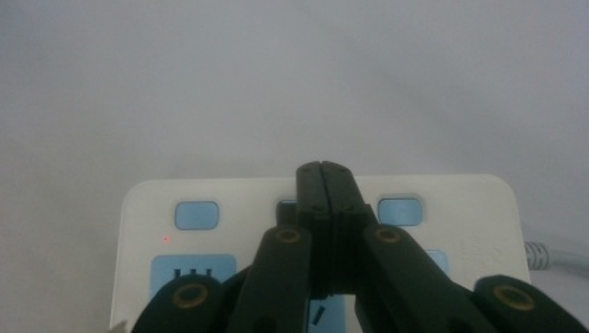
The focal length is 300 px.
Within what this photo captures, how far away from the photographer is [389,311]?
5.7 cm

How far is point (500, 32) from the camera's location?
0.18 meters

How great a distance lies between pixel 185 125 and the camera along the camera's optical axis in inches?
6.49

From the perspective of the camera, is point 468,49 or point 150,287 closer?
point 150,287

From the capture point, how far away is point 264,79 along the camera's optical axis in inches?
6.71

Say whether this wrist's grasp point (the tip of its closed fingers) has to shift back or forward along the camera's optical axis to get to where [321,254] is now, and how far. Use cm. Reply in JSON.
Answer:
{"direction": "back", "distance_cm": 3.4}

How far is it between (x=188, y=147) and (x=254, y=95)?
0.152 feet

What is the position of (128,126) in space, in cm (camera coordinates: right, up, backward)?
(-9.1, 2.2, -16.5)

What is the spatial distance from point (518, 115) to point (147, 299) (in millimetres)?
205

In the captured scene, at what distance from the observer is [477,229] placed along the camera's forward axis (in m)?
0.12

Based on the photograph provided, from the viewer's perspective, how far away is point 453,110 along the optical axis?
0.17 metres

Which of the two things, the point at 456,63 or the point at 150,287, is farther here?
the point at 456,63

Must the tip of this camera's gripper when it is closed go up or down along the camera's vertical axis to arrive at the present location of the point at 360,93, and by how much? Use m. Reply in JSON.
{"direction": "up", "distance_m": 0.047}

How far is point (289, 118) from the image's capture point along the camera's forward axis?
16.6cm

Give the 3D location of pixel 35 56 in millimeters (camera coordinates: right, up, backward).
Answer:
(-150, 64, -174)

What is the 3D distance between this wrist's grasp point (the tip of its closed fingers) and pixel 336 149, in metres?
0.05

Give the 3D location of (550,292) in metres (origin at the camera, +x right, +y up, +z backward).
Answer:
(0.125, -0.061, -0.146)

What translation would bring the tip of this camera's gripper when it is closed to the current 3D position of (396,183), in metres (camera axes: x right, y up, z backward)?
(0.035, -0.001, -0.015)

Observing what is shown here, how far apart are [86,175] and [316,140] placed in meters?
0.12

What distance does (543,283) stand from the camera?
14.6 cm

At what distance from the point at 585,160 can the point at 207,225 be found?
19.7 centimetres

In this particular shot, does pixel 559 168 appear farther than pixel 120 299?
Yes

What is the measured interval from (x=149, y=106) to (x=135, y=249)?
3.25 inches

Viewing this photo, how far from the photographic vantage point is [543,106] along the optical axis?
0.17 m

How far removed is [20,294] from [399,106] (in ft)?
0.71
